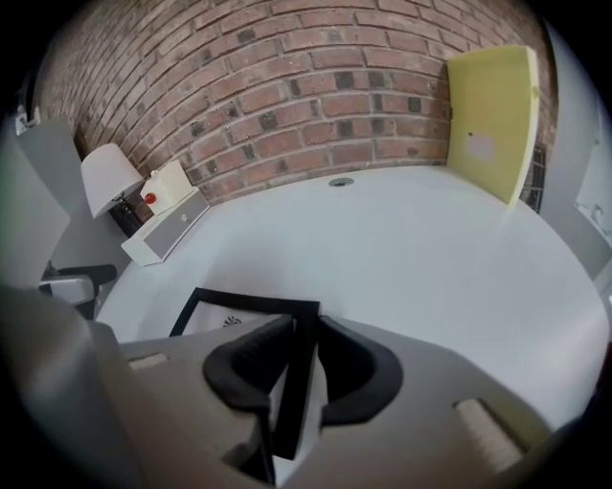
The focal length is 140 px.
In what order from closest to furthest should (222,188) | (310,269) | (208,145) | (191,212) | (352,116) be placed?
(310,269) < (352,116) < (208,145) < (191,212) < (222,188)

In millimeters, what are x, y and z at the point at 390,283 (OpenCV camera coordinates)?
(78, 36, 121)

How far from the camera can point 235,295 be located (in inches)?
5.20

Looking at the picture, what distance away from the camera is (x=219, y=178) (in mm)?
365

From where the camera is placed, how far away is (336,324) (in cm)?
9.2

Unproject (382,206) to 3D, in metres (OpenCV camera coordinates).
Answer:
(0.123, -0.062, 0.213)

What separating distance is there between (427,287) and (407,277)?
0.069ft

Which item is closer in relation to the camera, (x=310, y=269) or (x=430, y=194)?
(x=310, y=269)

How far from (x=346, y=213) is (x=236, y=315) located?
19.6 cm

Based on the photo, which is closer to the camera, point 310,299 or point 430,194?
point 310,299

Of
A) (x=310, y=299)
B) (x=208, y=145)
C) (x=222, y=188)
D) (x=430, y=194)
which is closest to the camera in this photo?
(x=310, y=299)

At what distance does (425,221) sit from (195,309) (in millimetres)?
309

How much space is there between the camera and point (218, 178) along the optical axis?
1.194ft

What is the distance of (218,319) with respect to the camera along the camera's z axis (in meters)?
0.119

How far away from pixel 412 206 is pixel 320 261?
178mm

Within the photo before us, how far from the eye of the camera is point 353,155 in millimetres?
332

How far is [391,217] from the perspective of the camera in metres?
0.188

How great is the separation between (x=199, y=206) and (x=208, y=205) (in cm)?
4.1

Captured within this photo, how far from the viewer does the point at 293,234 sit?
0.674ft

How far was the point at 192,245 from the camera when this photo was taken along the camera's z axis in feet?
0.850

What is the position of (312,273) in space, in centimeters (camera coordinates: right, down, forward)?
(0.7, 3.0, 15.0)

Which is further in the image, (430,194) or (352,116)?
(352,116)

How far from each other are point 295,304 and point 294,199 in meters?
0.228
